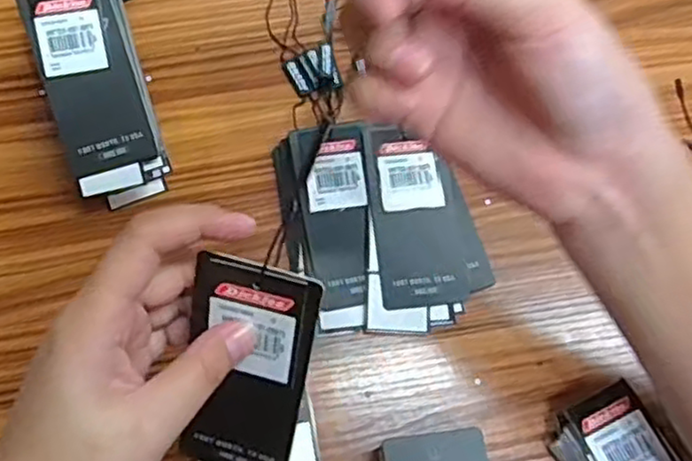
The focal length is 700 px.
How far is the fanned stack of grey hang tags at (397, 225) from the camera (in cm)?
40.8
